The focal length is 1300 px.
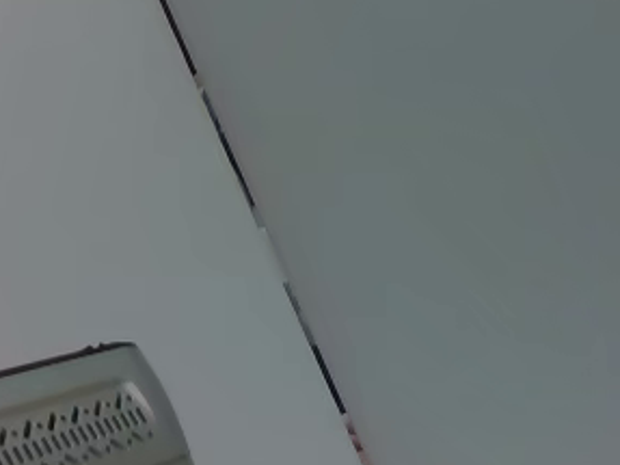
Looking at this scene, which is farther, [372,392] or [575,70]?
[372,392]

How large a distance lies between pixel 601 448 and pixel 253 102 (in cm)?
34.3

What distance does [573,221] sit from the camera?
702 millimetres

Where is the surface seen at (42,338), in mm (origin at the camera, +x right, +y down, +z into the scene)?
(-176, 69, 886)

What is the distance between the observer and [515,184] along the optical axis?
730 millimetres

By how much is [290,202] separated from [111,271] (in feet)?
0.43

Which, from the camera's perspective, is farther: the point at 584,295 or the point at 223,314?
the point at 223,314

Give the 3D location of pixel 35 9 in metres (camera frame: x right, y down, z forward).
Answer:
(-0.192, -0.157, 0.931)

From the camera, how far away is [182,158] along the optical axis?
3.130ft

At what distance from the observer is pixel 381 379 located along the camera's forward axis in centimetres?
90.8

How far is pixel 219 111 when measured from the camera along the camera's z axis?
0.96 metres

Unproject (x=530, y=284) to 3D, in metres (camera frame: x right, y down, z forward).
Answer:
(0.127, 0.030, 0.749)

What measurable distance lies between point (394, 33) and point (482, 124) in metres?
0.08

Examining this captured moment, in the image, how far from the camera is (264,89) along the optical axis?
0.90 metres

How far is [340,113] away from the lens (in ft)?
2.75

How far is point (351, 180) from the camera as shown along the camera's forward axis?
2.805 feet

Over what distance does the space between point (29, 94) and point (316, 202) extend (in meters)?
0.21

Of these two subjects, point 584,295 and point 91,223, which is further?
point 91,223

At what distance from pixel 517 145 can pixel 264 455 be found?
0.33m

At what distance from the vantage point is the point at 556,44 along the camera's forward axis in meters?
0.67

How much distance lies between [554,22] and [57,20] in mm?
411
